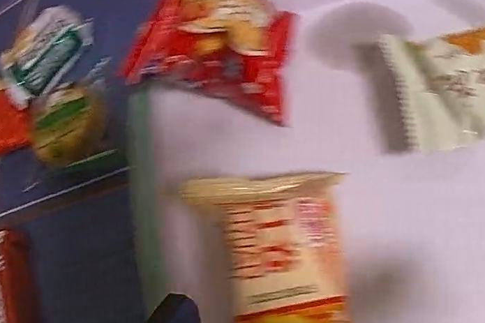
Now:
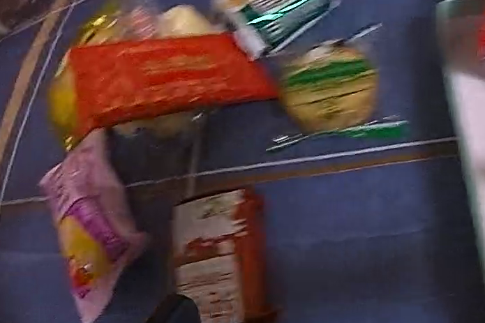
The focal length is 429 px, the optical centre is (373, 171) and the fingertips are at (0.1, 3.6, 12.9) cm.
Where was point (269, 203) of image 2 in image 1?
[35, 236]
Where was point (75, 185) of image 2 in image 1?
out of view
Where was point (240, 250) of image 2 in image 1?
[2, 281]
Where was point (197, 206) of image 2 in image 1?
out of view
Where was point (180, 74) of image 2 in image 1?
out of view
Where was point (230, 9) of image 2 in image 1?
[6, 66]
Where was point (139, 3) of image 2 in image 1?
out of view
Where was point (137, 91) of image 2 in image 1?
out of view
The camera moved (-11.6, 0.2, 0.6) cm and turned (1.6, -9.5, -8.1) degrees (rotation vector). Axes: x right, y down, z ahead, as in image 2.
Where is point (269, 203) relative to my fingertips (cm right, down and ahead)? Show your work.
In image 1: (35, 236)
Lens distortion: too large to triangulate
Depth by eye ≈ 21.6 cm
Right of the camera = (x - centre x) · depth / focal length = (269 - 373) · 21.6 / 429 = -5.2 cm
Down from the camera = (y - centre y) · depth / focal length = (203 - 171) · 21.6 / 429 = 1.6 cm
From the fingertips = (right, down, depth) - fingertips = (-5.2, 1.6, 21.6) - (0.1, 3.6, 12.9) = (-5.3, -2.0, 8.7) cm
Between the fingers? no
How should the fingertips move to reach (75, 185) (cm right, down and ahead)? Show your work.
In image 1: out of view, so can't triangulate
Depth by eye ≈ 19.7 cm
Right of the camera ≈ -16.6 cm
Down from the camera ≈ 0.7 cm
From the fingertips = (right, down, depth) - fingertips = (-16.6, 0.7, 19.7) - (0.1, 3.6, 12.9) = (-16.7, -2.9, 6.8) cm
Between the fingers? no
